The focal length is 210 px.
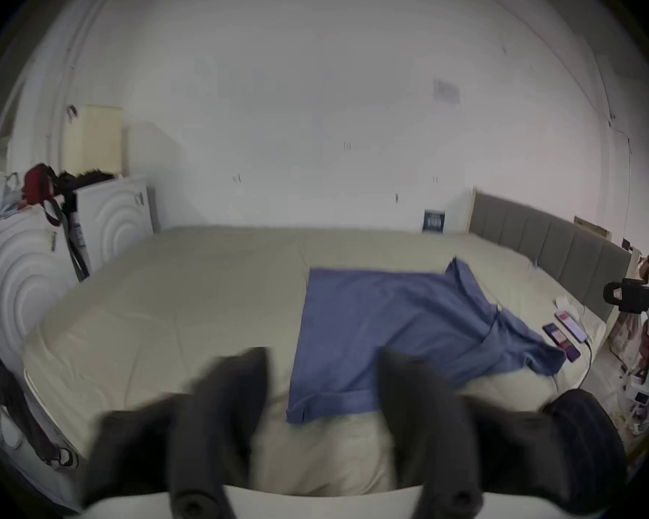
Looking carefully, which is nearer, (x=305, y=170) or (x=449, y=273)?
(x=449, y=273)

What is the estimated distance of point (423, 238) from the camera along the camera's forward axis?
3.584 feet

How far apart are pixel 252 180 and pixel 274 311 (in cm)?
95.2

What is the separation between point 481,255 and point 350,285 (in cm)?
76.4

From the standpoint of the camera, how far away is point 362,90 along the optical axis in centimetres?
96.1

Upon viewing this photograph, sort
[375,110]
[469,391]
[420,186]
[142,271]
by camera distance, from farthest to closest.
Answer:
[420,186] → [375,110] → [142,271] → [469,391]

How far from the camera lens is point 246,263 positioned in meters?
0.674

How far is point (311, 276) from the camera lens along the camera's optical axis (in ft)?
1.974

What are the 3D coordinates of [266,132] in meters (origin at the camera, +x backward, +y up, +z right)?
(-1.033, 0.727, -0.333)

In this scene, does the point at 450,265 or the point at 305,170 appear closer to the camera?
the point at 450,265

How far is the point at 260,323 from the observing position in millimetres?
420

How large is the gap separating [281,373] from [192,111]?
1.460 m

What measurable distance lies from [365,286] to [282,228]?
0.692 meters

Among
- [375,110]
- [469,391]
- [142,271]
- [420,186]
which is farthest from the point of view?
[420,186]

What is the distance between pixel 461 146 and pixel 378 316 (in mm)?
1405

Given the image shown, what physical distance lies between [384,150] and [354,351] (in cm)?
116.5

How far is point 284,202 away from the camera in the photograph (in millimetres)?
1208

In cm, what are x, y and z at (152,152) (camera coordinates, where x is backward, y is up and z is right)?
(-96.9, 71.9, -115.4)

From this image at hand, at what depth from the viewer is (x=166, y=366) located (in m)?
0.276

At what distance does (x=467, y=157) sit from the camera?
1148mm

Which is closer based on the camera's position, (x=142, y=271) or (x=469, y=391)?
(x=469, y=391)

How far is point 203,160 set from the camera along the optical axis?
105.2 cm

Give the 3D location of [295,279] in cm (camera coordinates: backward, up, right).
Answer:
(-59.8, -5.7, -8.4)
